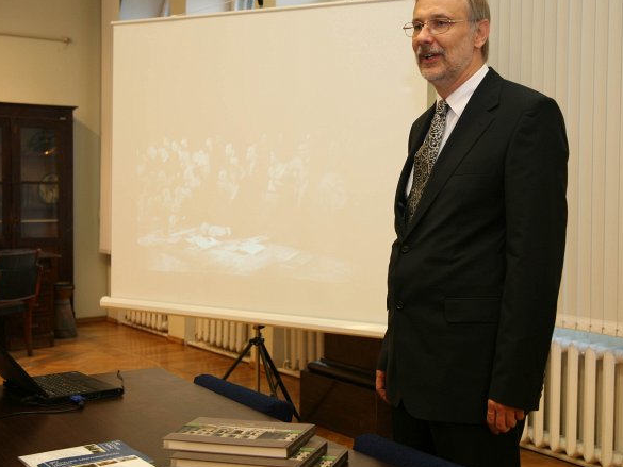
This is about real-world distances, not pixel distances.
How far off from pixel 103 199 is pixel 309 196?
5.10m

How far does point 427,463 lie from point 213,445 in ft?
1.43

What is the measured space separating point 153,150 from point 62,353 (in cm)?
369

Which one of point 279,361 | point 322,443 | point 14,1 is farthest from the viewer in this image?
point 14,1

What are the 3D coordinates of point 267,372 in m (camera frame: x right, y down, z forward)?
(-0.20, 0.64, 3.68)

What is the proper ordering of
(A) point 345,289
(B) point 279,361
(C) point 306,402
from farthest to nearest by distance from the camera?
(B) point 279,361, (C) point 306,402, (A) point 345,289

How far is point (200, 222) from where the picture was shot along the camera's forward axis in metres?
3.67

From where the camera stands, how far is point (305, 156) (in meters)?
3.45

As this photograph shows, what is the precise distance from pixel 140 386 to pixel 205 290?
1.37 meters

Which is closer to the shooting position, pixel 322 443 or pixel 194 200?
pixel 322 443

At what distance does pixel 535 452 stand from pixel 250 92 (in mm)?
2326

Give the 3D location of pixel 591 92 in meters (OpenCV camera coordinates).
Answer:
(1.28, -0.65, 3.65)

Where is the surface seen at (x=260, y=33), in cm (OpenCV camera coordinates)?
(-22, -88, 353)

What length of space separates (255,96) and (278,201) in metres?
0.48

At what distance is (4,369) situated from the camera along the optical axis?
2090mm

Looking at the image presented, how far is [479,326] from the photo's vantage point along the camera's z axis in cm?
189

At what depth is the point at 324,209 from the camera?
135 inches

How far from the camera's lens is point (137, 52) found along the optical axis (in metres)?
3.78

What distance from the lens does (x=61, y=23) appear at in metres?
8.22

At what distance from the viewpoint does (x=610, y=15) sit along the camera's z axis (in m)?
3.54

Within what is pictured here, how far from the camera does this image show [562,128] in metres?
1.87

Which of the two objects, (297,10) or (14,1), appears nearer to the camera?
(297,10)
